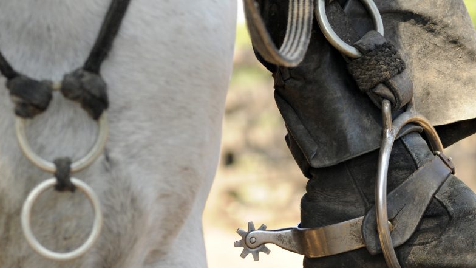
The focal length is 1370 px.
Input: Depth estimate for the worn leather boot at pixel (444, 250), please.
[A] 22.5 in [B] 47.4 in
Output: B
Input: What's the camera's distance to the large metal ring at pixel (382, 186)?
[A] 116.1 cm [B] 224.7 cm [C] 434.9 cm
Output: A
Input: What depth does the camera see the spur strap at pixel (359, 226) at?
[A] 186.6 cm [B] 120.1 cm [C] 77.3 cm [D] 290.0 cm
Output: B
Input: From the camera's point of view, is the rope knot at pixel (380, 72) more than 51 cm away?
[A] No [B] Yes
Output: B
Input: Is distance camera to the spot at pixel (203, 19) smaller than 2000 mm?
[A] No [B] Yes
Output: B
